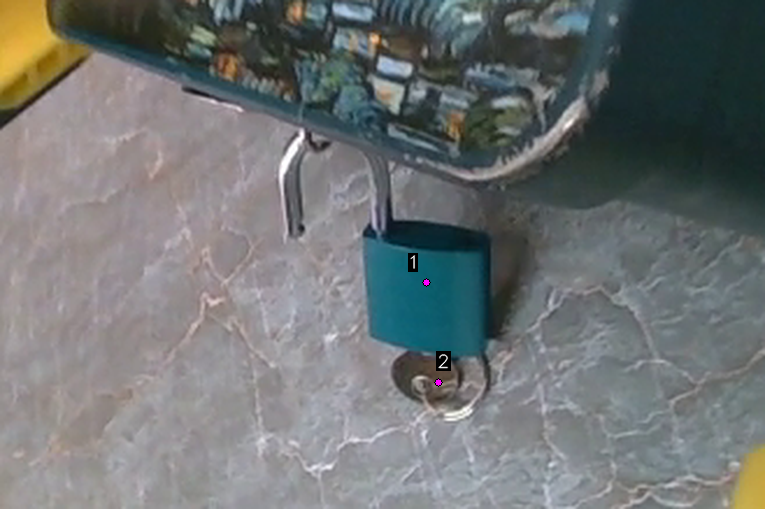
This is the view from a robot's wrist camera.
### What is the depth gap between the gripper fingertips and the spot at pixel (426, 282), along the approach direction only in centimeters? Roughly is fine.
The gripper's remaining advance to be level with the spot at pixel (426, 282) is 8 centimetres.

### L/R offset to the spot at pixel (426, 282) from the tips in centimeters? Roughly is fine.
Centering the tool tip on the spot at pixel (426, 282) calls for a sideways translation of 2 centimetres to the right.

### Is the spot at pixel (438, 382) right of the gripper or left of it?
To reach the spot at pixel (438, 382), the hand has to go right.

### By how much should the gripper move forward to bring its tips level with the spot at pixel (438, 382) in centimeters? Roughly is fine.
Projected onto the approach axis, the distance from the fingertips to the spot at pixel (438, 382) comes to 8 centimetres.

